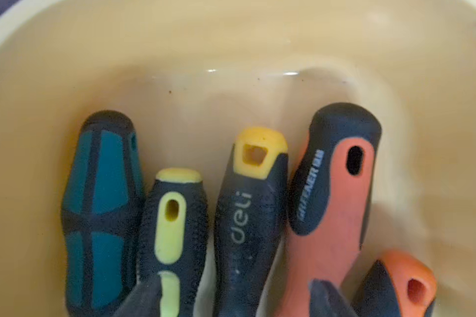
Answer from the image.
<question>How much does the wrist need to advance for the fingertips to be even with the black-and-yellow screwdriver near (249, 226)?
[A] 12 millimeters
[B] 26 millimeters
[C] 6 millimeters</question>
<answer>B</answer>
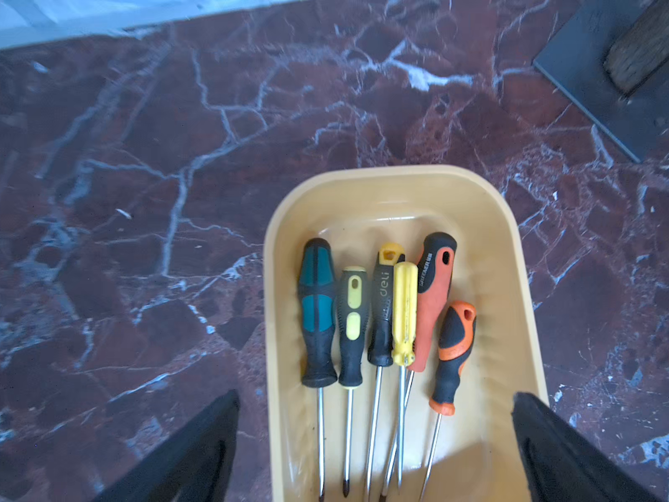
<question>How much does the wrist need to advance for the fingertips to be even with the screwdrivers near (382, 330)?
[A] 199 millimeters
[B] 388 millimeters
[C] 102 millimeters</question>
<answer>C</answer>
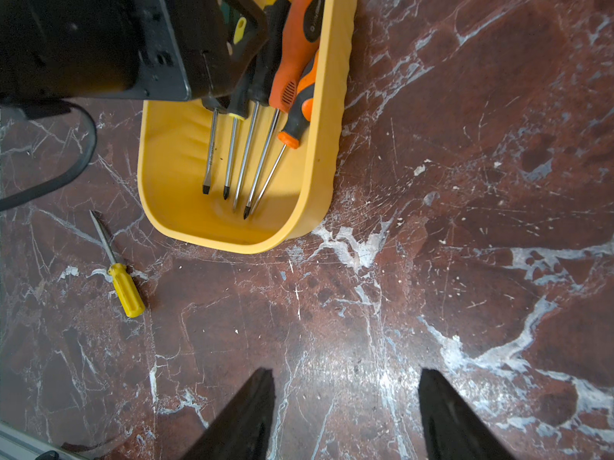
<question>How much does the wrist need to advance for the fingertips to be even with the small yellow-handled screwdriver near (126, 286)?
[A] 179 millimeters
[B] 101 millimeters</question>
<answer>A</answer>
